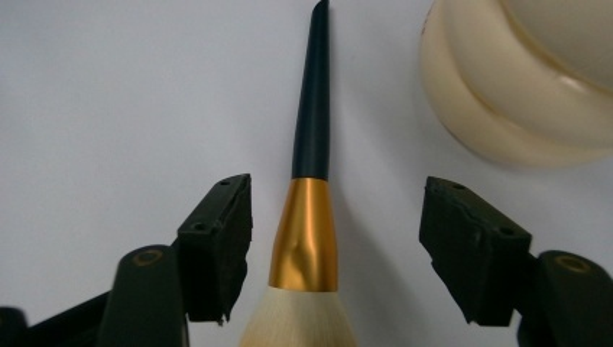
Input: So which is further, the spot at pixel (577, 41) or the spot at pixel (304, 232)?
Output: The spot at pixel (304, 232).
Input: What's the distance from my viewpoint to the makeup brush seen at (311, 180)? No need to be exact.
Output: Approx. 5 inches.
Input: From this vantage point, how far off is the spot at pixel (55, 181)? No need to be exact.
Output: Approx. 6 inches.
